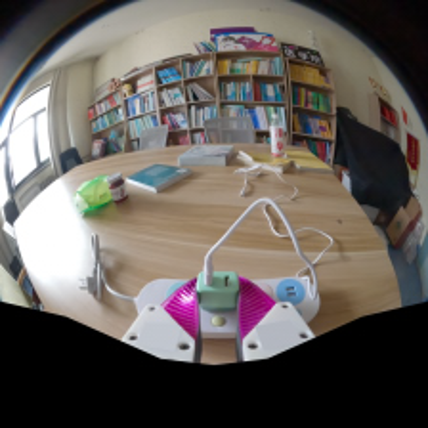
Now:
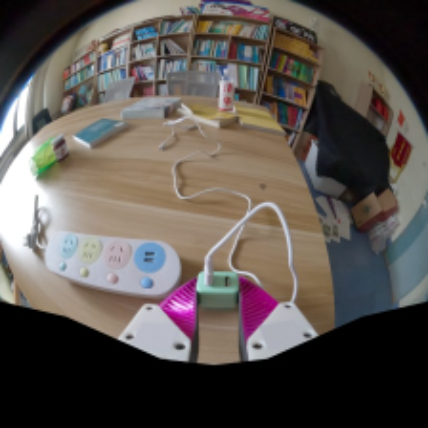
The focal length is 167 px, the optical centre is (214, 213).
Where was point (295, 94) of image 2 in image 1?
[320, 128]
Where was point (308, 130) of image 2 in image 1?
[338, 162]
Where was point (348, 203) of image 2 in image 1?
[383, 225]
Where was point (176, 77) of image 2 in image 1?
[210, 125]
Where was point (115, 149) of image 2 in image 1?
[190, 196]
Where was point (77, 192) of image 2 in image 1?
[158, 236]
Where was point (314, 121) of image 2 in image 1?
[341, 151]
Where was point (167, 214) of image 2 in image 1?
[278, 256]
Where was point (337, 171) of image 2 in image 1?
[370, 196]
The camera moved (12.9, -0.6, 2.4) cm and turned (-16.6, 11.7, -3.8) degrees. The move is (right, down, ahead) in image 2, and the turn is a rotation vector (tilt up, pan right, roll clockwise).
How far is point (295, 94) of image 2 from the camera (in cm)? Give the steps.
Match in image 1: (320, 128)
Lens distortion: too large to triangulate
Depth ≈ 137.5 cm
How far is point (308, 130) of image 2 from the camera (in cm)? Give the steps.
Match in image 1: (338, 162)
Lens distortion: too large to triangulate
Depth ≈ 156.1 cm
